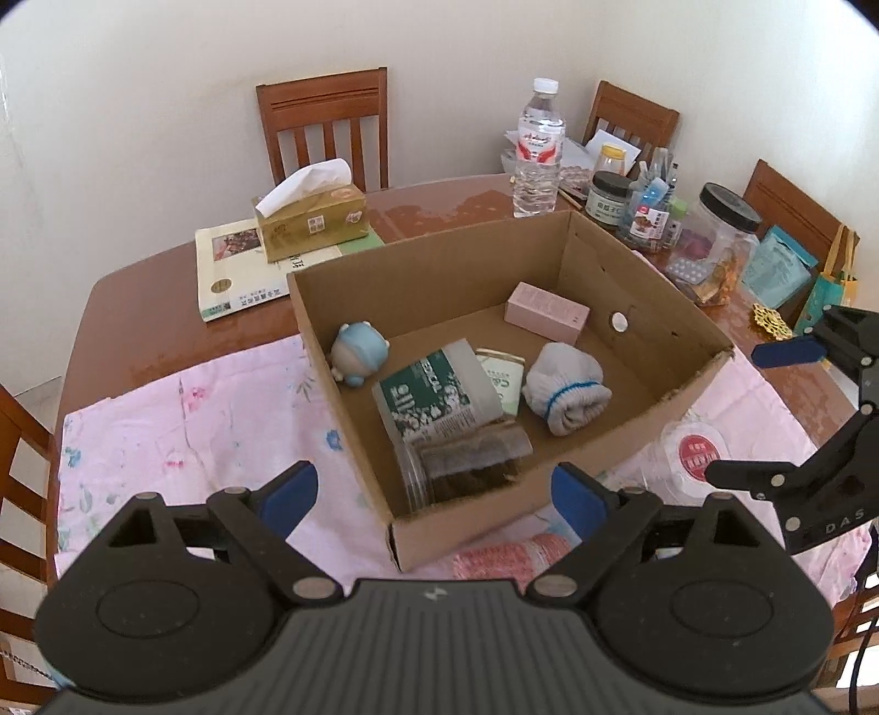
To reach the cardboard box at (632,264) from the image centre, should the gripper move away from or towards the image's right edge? Towards.
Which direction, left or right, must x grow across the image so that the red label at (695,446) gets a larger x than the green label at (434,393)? Right.
